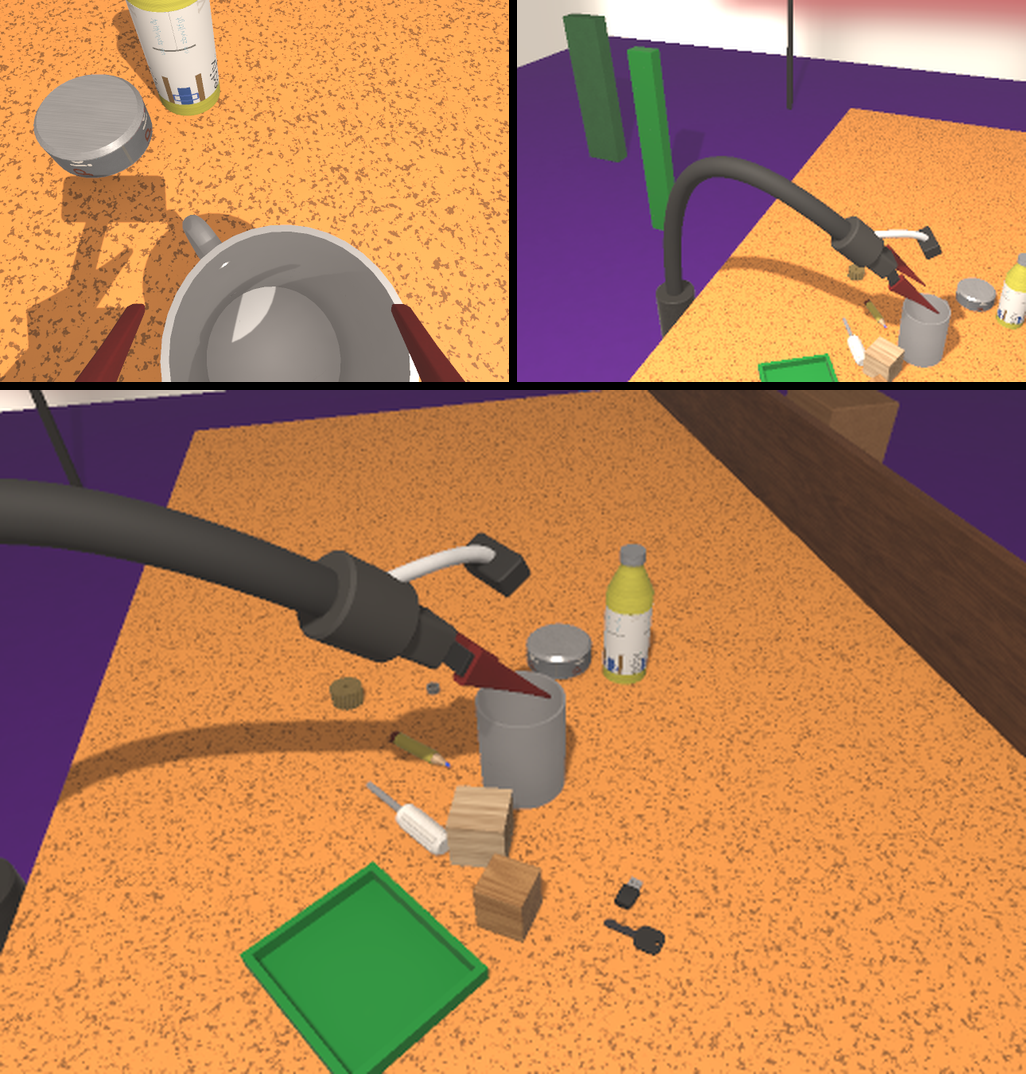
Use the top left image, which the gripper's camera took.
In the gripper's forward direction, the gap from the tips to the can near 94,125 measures 17cm.
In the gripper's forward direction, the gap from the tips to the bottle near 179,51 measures 18cm.
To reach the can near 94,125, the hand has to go left.
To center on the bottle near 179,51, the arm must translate left.
